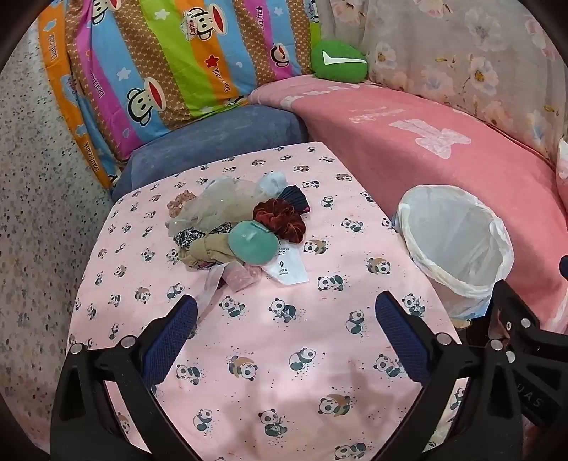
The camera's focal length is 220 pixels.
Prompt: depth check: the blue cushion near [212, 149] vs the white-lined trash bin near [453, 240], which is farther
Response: the blue cushion

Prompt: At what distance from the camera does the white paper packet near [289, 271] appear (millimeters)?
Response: about 300mm

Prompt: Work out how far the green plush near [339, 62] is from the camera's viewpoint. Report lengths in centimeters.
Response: about 98.6cm

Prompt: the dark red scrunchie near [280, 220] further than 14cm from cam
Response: yes

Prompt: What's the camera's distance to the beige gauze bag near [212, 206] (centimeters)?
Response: about 32.2cm

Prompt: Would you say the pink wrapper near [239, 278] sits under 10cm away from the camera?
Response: no

